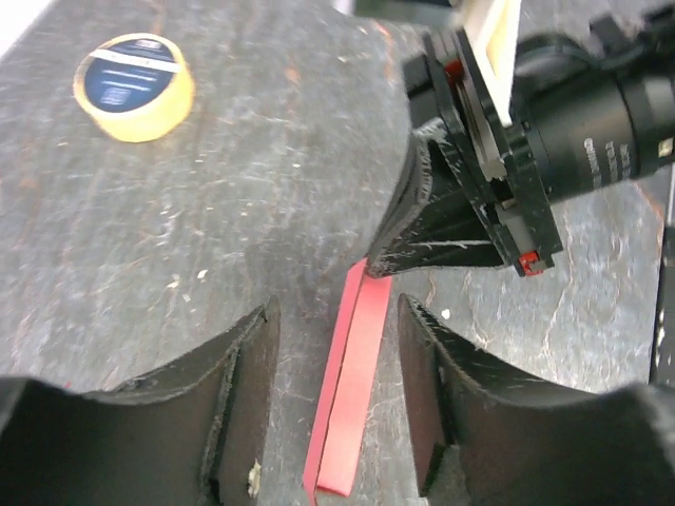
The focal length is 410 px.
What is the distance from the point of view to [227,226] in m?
0.366

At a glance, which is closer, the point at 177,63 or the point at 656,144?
the point at 656,144

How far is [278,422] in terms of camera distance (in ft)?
0.985

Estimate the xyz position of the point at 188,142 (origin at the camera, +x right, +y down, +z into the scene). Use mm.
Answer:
(-153, -109, 405)

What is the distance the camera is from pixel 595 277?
0.328 m

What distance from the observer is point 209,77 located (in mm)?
438

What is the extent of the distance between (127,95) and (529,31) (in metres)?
0.415

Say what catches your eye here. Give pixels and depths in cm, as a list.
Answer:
- box (353, 390): 22.7 cm

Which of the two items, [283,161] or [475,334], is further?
[283,161]

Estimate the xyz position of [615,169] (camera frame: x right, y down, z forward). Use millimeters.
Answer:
(100, -31, 150)

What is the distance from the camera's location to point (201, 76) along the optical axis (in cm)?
43.9

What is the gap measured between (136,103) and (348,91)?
0.202 metres

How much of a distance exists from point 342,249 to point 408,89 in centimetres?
20.3

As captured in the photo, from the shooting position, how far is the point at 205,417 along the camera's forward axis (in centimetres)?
6.8

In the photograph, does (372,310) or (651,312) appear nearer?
(372,310)

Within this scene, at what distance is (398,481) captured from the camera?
0.281 m

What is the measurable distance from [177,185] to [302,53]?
0.643 ft

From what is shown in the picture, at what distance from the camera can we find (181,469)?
0.200 feet
